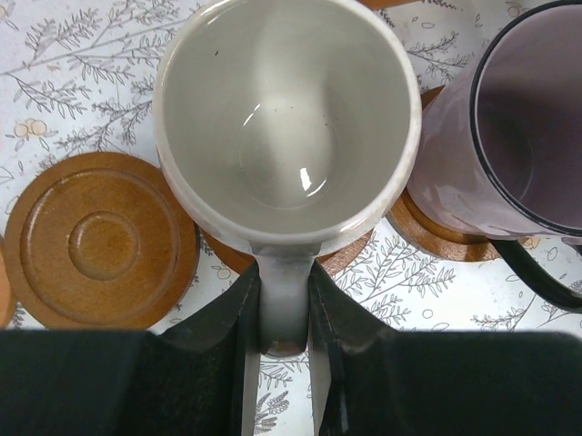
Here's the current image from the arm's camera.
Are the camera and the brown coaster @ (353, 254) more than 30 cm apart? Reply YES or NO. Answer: NO
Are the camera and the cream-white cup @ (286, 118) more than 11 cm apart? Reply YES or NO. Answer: YES
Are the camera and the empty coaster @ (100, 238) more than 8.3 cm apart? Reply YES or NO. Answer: YES
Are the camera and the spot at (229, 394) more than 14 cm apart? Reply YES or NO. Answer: NO
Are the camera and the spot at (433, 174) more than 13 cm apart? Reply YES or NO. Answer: YES
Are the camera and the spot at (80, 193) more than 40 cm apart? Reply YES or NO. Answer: NO
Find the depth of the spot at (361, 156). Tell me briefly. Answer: Roughly 12.9 cm from the viewpoint.
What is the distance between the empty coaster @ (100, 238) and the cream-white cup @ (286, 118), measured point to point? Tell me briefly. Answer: Estimated: 13.6 cm.
